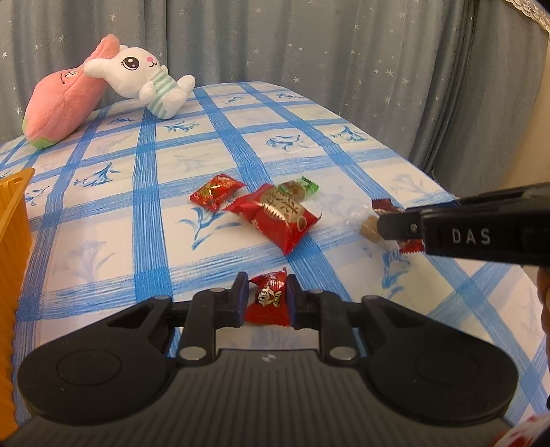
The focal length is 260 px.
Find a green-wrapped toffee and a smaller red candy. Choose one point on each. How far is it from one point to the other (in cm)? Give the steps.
Green-wrapped toffee: pixel (297, 188), depth ≈ 23.9 cm
Smaller red candy: pixel (215, 191), depth ≈ 22.8 cm
Difference across the image ≈ 7.6 cm
Depth difference = 23.9 − 22.8 = 1.1 cm
Straight-line distance = √(difference across the image² + depth difference²) = √(7.6² + 1.1²) = 7.7 cm
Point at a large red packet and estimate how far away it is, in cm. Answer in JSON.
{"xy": [275, 217], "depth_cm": 18.8}
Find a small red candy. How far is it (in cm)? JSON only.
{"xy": [267, 298], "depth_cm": 13.8}
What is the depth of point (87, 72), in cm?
28.2
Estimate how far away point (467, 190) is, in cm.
92.9
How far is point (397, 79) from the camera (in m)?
0.815
